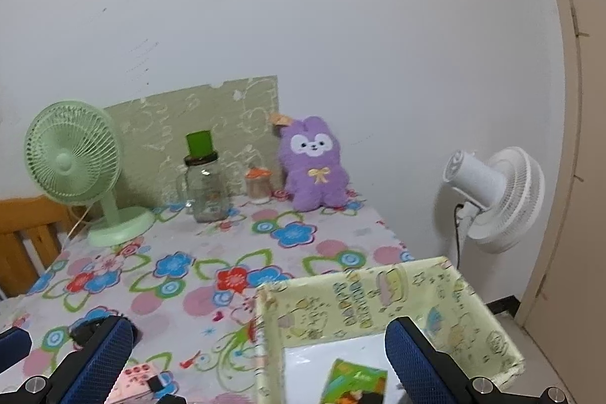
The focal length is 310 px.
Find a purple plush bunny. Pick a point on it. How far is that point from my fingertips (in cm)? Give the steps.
Where the fingertips would meet: at (260, 316), depth ~ 12.9 cm
Purple plush bunny: at (316, 164), depth ~ 61.1 cm
Forward = object depth - fingertip depth = 61.1 - 12.9 = 48.2 cm
Right of the fingertips ~ 11.8 cm
Down from the fingertips ~ -17.5 cm
Total distance = sqrt(forward**2 + right**2 + down**2) = sqrt(48.2**2 + 11.8**2 + (-17.5)**2) = 52.6 cm
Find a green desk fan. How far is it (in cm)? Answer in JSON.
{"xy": [73, 162], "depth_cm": 47.6}
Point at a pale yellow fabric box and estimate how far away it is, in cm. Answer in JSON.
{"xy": [365, 294], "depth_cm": 27.8}
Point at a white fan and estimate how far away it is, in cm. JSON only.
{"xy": [494, 194], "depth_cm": 57.2}
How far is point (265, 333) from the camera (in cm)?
22.7
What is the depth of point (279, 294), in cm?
27.4
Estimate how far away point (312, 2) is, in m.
0.552
